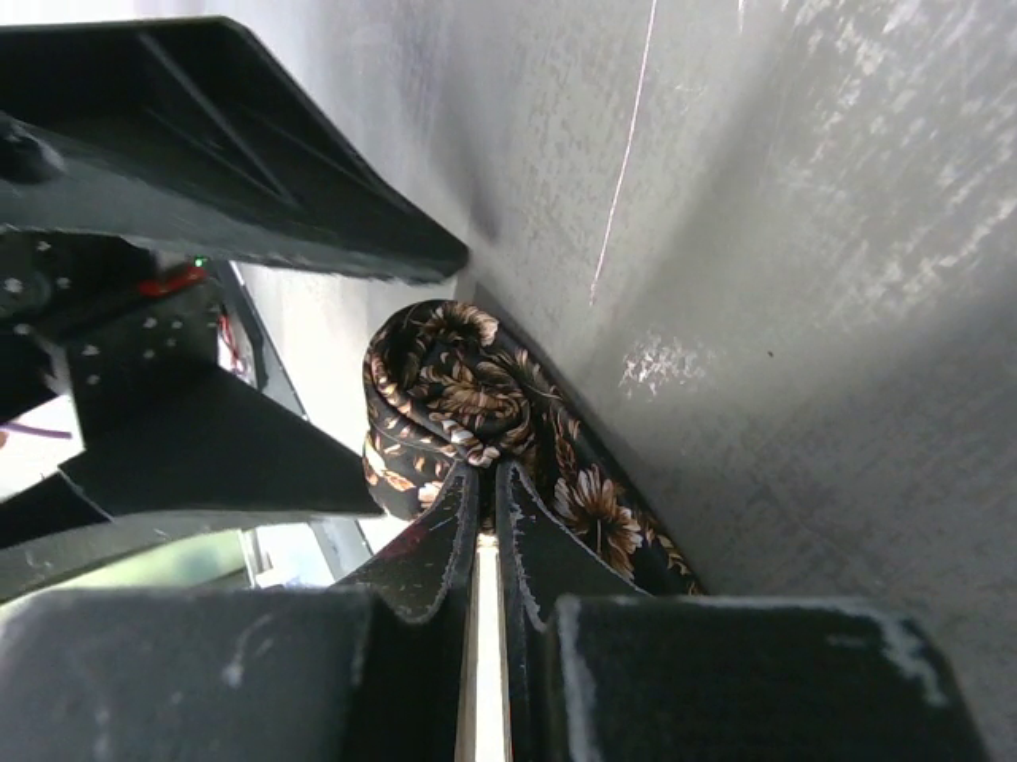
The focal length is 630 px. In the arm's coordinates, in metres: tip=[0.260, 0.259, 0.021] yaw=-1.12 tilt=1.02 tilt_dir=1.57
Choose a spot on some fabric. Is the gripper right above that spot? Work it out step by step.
Fabric: pixel (456, 392)
Spot straight below the gripper: (535, 453)
Gap right in the image ≈ -0.007 m
Gap up in the image ≈ 0.020 m
Image right, in the arm's axes = (cos(yaw), sin(yaw)) = (cos(-1.12), sin(-1.12)) = (0.436, -0.900)
Image up, in the arm's axes = (-sin(yaw), cos(yaw)) = (0.900, 0.436)
Move = gap right * image right + gap up * image up = -0.007 * (0.436, -0.900) + 0.020 * (0.900, 0.436) = (0.015, 0.015) m
Target = tip + move = (0.260, 0.259) + (0.015, 0.015) = (0.275, 0.274) m
Distance to move = sqrt(0.015^2 + 0.015^2) = 0.021 m
Lined up (within 0.02 m)? 0.021 >= 0.02, so no
